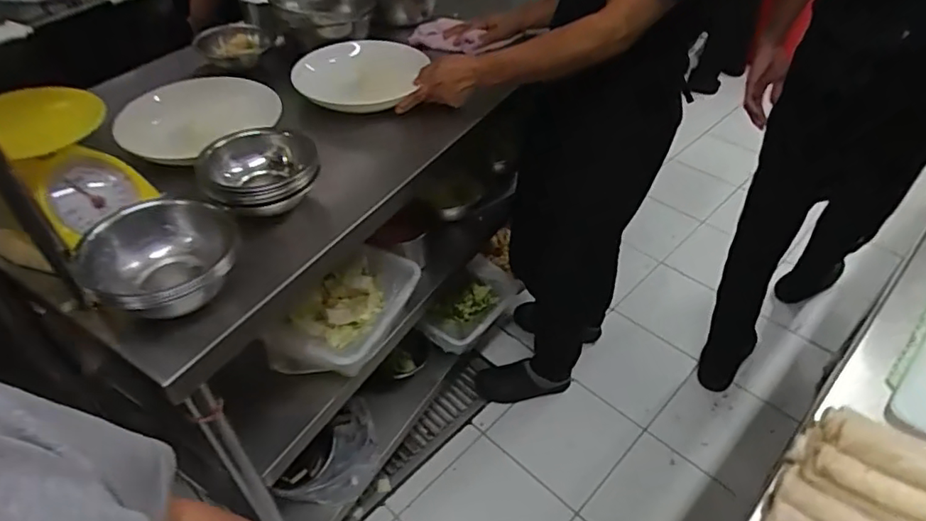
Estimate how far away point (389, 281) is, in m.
0.990
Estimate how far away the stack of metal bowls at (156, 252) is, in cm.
67.0
